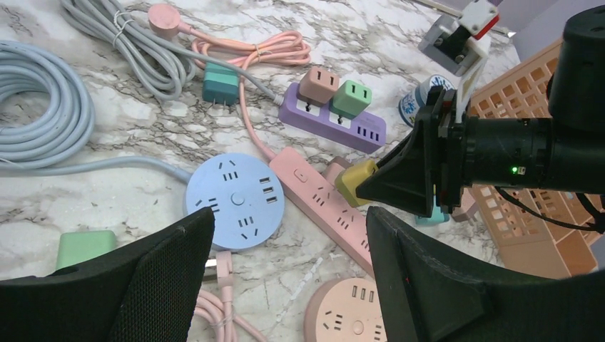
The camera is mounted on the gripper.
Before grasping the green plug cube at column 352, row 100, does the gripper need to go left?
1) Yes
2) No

2

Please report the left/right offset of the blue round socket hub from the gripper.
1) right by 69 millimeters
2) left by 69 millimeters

2

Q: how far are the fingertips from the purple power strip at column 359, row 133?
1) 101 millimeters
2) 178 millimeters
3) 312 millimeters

3

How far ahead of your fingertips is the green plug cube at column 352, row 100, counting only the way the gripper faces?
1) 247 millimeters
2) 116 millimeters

1

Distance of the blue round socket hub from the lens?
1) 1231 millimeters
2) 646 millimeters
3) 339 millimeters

3

